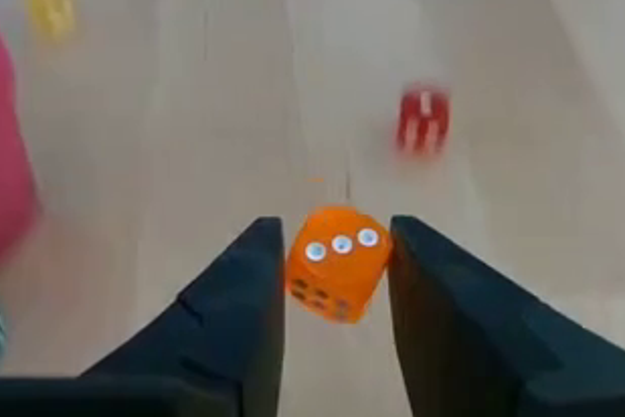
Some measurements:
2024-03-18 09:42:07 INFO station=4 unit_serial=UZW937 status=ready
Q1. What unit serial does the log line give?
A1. The unit serial is UZW937.

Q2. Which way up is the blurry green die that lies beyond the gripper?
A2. The blurry die beyond the gripper is red, not green.

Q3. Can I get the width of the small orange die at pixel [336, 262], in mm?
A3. approximately 14 millimeters

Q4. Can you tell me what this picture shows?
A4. Two dark gripper fingers have an orange die with white pips between their tips, above a pale surface with a blurry red die, a blurry yellow object and a pink shape at the left edge.

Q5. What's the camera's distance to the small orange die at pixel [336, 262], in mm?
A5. approximately 100 millimeters

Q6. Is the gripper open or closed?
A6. It is partly open, with its fingers closed on the object between their tips.

